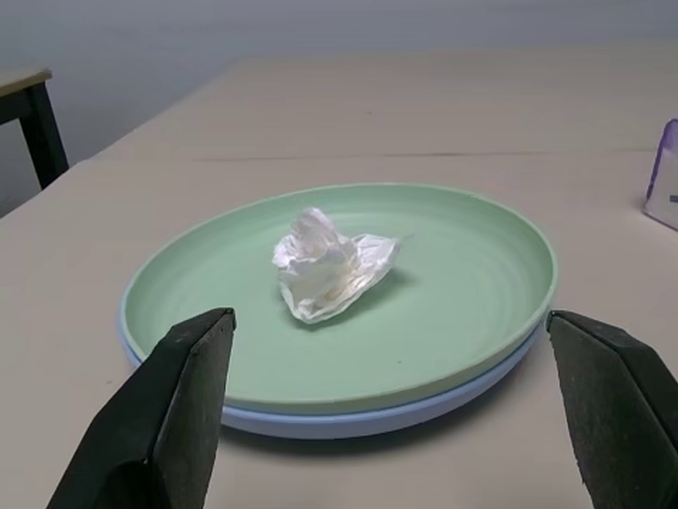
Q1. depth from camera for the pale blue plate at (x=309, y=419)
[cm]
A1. In this image, the depth of the pale blue plate at (x=309, y=419) is roughly 18.4 centimetres.

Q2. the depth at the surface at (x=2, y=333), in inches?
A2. The camera sees the surface at (x=2, y=333) at a depth of 11.0 inches.

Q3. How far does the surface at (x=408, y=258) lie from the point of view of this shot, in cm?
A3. The camera is separated from the surface at (x=408, y=258) by 29.0 centimetres.

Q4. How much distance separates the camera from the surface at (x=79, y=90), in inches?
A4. The depth of the surface at (x=79, y=90) is 63.4 inches.

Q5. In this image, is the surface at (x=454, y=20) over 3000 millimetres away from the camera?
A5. no

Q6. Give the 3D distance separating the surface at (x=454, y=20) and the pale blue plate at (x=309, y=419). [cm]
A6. The segment joining the surface at (x=454, y=20) and the pale blue plate at (x=309, y=419) has a length of 142.3 centimetres.

